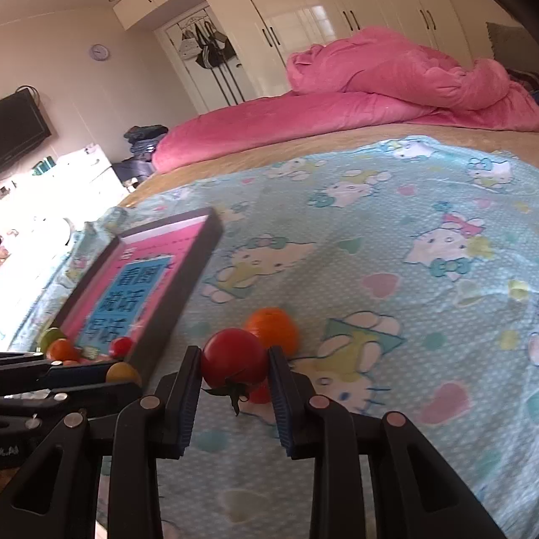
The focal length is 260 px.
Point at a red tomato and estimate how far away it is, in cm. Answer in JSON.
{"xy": [234, 357], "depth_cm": 10.5}
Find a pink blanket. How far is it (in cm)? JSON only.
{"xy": [321, 104], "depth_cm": 55.2}
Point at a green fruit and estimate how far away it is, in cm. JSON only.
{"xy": [52, 334], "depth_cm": 28.8}
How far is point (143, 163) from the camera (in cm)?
160.1
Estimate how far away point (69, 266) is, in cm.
50.6
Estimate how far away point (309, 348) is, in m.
0.190
